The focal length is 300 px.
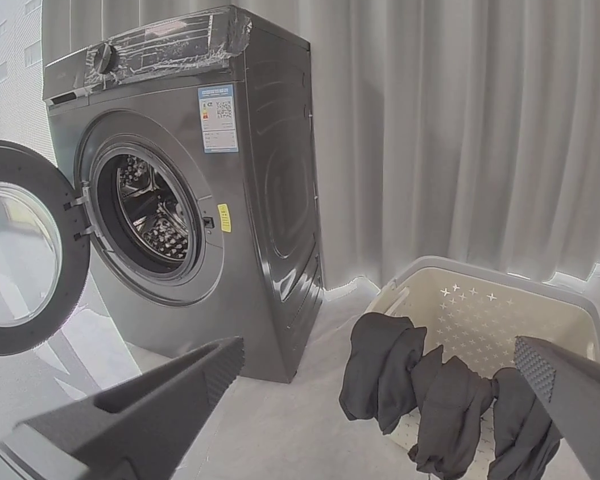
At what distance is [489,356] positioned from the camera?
0.569m

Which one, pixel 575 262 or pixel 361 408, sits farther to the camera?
pixel 575 262

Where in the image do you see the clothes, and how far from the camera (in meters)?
(446,404), 0.342 meters

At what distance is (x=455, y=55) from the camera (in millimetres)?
634

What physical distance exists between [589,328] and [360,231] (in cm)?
75.2

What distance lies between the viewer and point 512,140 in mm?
693

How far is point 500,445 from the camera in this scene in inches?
11.21

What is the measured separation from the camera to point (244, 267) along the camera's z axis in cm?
59.8

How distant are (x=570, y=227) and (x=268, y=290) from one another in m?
1.038

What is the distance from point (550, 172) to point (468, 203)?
310 mm

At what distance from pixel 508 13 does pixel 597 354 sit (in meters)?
0.887

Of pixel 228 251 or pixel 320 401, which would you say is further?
pixel 320 401

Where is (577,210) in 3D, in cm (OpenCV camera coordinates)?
(96.1, -6.9, 74.0)

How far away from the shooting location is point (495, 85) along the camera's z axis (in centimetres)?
66.1

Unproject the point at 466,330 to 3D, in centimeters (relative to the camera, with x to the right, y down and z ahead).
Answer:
(36.1, 21.7, 59.0)

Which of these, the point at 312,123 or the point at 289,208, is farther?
the point at 312,123

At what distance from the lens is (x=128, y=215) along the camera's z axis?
79.0 centimetres

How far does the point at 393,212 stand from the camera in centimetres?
90.3
